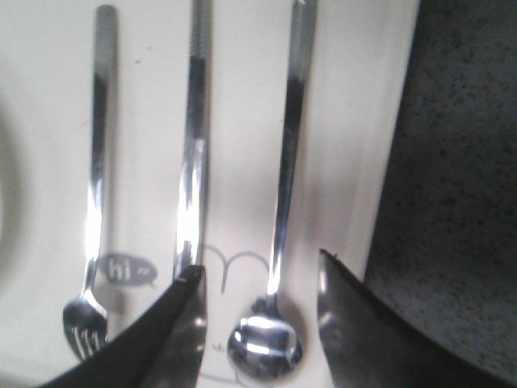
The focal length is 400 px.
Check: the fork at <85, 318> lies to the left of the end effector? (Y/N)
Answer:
Y
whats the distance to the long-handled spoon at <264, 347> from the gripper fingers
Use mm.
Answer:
I'd put it at 78 mm.
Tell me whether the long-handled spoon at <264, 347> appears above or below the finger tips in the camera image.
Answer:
In the camera image, the long-handled spoon at <264, 347> is below the finger tips.
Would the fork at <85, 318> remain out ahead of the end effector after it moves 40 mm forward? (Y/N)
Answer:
Y
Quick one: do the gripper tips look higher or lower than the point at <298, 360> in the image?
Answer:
In the image, the gripper tips appear higher than the point at <298, 360>.
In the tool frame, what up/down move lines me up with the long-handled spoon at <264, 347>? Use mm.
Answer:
The gripper should go 62 mm down.
